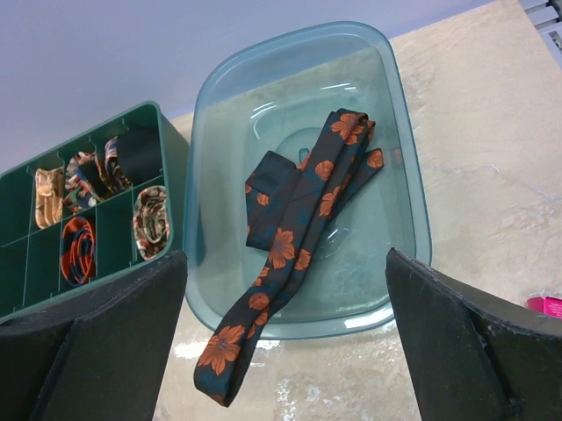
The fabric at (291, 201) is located 23.8 cm from the end effector's fingertips.
